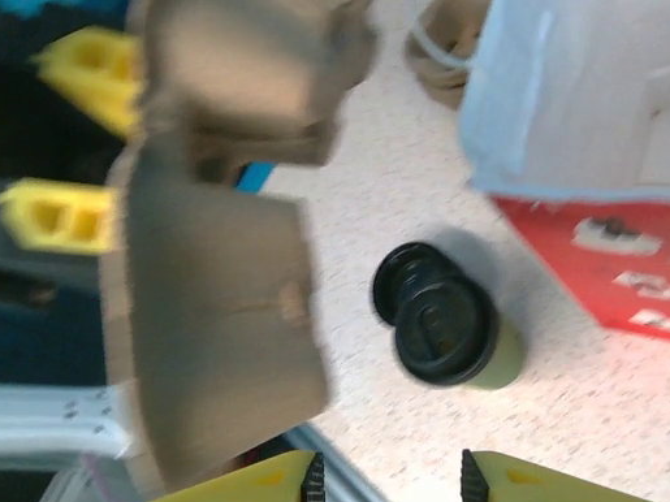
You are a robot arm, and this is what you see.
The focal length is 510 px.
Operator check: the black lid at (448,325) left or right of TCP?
right

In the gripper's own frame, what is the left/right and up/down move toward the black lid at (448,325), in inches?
right 1.7 inches, then down 4.7 inches

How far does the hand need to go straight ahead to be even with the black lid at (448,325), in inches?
approximately 10.1 inches

